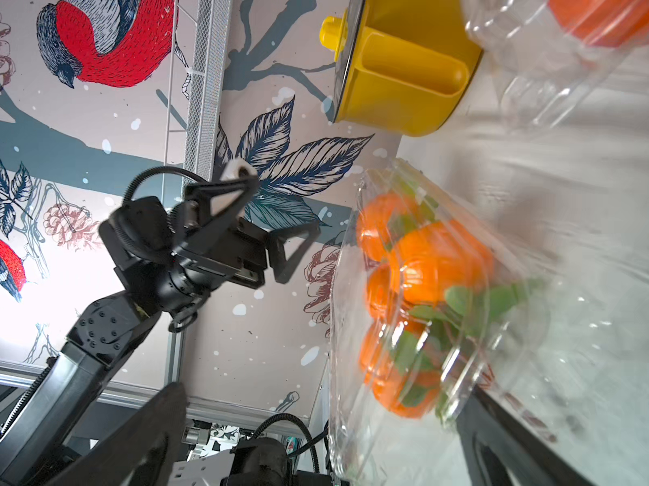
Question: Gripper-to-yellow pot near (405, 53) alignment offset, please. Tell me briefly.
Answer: Move 66 mm to the right and 115 mm up.

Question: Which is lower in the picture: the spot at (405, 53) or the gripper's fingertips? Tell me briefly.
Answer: The gripper's fingertips are lower in the picture.

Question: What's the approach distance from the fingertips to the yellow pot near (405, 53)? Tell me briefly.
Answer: 197 mm ahead.

